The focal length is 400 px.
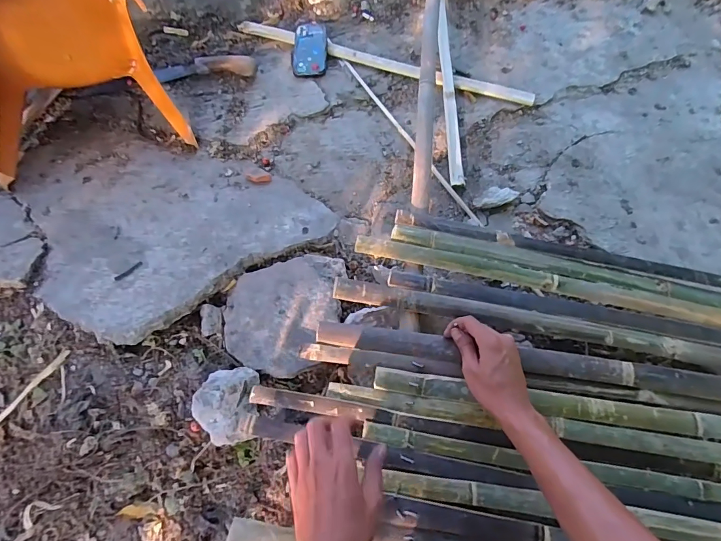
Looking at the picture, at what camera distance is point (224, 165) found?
2.799ft

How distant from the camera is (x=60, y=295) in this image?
63.4cm

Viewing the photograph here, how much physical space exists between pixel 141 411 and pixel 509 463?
1.708 ft

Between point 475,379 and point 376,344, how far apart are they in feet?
0.48

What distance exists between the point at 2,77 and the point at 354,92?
27.76 inches

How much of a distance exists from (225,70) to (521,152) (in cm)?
73.3

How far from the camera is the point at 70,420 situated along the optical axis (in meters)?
0.55

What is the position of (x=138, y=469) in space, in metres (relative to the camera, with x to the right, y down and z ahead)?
(-0.323, 0.289, 0.576)

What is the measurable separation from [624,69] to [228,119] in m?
0.99

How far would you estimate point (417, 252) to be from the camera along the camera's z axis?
2.102 ft

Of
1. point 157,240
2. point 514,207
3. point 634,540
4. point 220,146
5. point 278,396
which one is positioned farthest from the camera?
point 220,146

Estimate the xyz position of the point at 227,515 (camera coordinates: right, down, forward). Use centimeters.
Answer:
(-18.9, 34.7, 56.2)

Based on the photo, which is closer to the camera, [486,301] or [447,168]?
[486,301]

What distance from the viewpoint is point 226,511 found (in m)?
0.56

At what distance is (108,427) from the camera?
56.7 centimetres

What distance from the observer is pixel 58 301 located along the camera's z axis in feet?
2.06

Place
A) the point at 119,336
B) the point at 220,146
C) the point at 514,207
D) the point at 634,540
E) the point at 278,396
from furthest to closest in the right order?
the point at 220,146 → the point at 514,207 → the point at 119,336 → the point at 278,396 → the point at 634,540

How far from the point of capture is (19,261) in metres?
0.66

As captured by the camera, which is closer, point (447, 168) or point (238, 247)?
point (238, 247)

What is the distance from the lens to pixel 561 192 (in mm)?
807

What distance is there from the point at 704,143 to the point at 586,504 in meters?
0.91

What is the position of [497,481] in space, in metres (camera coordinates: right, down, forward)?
(0.178, 0.273, 0.513)

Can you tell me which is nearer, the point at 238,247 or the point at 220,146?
the point at 238,247
